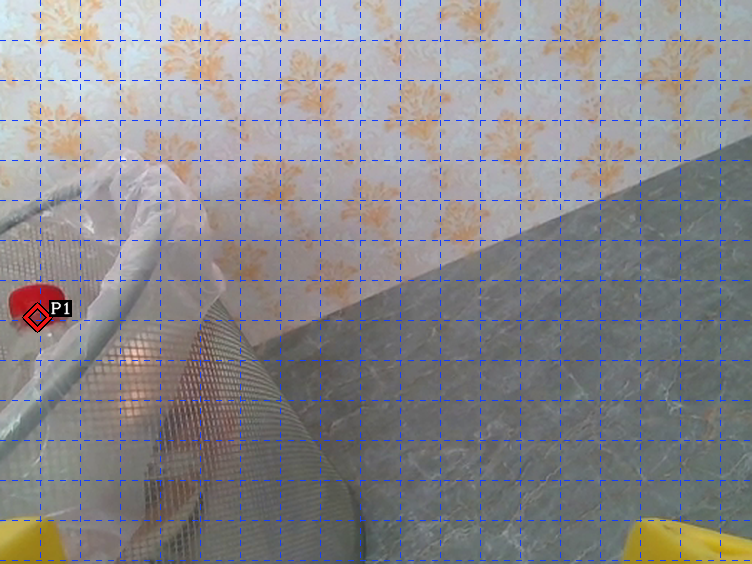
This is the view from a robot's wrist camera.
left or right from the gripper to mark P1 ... Left
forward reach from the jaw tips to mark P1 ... 24.6 cm
